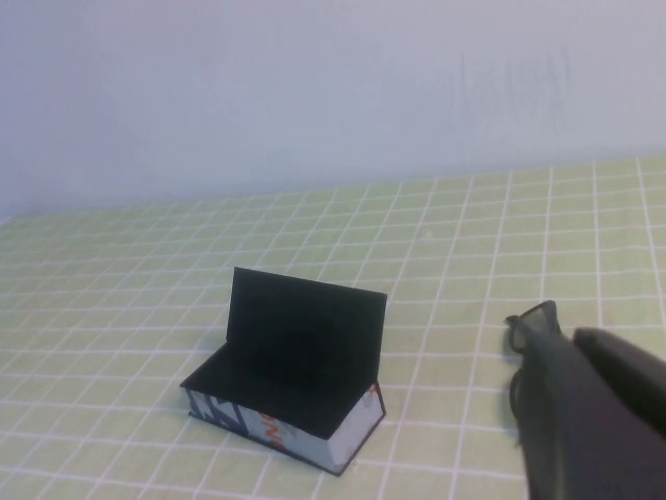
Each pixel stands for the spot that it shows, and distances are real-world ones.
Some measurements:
Please determine how far apart the spot at pixel (x=631, y=316) and the spot at pixel (x=308, y=320) are. A rough figure will do. Spell it out.
twenty-seven centimetres

Looking at this photo, is the spot at pixel (x=117, y=307) farther from the camera than the spot at pixel (x=631, y=316)? Answer yes or no.
yes

the depth at the spot at pixel (x=86, y=253)? A rough figure will do. Spell it out.
ninety-five centimetres

